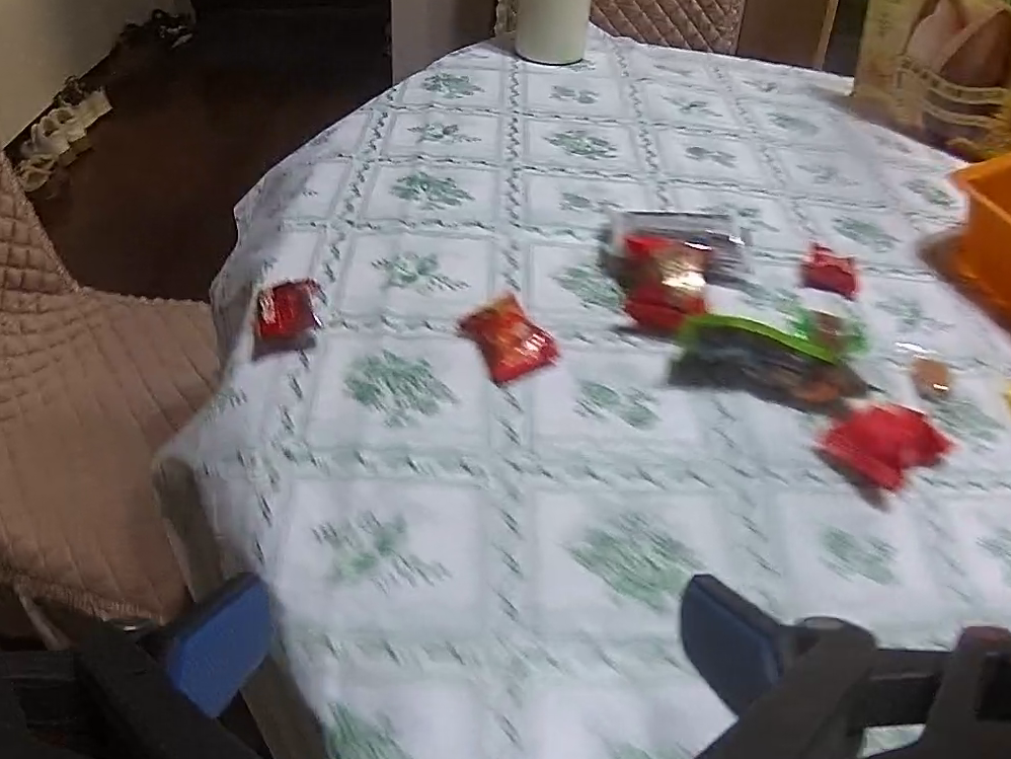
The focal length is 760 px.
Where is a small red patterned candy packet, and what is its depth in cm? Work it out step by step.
Pixel: (516, 347)
Edge pixels: (487, 304), (530, 371)
Apparent span = √((530 − 487)² + (371 − 304)²) = 80 px
True span ≈ 4.1 cm
Distance from the camera = focal length × true span / apparent span = 760 × 4.1 / 80 = 38.9 cm
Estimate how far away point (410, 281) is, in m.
0.411
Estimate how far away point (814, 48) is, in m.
1.060
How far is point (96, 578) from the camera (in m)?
0.629
